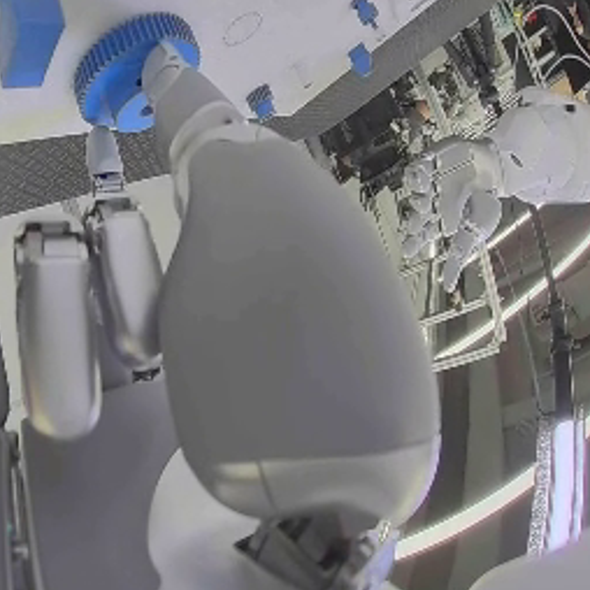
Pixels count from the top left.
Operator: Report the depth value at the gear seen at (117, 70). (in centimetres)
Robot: About 9.1 centimetres.
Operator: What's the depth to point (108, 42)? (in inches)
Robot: I'd estimate 3.3 inches.
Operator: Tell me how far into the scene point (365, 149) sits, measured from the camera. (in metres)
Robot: The camera is 1.928 metres from point (365, 149).
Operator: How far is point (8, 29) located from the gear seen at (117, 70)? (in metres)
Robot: About 0.056 metres apart.
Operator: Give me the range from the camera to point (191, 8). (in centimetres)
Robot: The camera is 10.3 centimetres from point (191, 8).
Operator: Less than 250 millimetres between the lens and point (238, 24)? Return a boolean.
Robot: true
